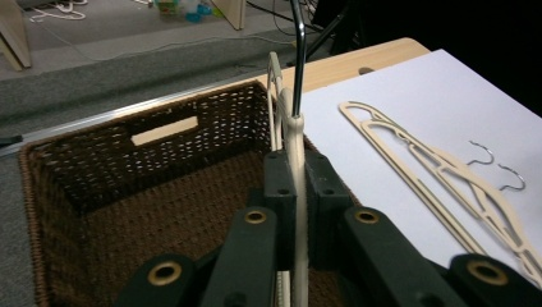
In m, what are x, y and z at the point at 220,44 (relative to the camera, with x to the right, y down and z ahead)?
(-0.304, -0.659, 1.667)

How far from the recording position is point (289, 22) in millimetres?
1925

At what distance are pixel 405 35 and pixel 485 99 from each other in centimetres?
91.2

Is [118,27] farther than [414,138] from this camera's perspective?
Yes

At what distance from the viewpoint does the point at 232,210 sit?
1.192 feet

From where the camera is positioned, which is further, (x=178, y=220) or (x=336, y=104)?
(x=336, y=104)

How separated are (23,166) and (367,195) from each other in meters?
0.409

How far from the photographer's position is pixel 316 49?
1.615 metres

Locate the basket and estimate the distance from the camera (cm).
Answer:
[96, 192], 34.6 cm

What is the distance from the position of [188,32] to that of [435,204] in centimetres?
169.4

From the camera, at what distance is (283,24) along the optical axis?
74.56 inches

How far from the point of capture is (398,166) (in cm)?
45.4

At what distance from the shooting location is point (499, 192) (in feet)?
1.486

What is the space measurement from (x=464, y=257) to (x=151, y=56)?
66.42 inches

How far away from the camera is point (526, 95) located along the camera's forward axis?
3.413ft

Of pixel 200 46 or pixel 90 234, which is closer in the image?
pixel 90 234

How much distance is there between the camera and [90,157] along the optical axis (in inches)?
11.86

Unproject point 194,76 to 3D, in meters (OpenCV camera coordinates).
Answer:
(-0.402, -0.410, 1.465)
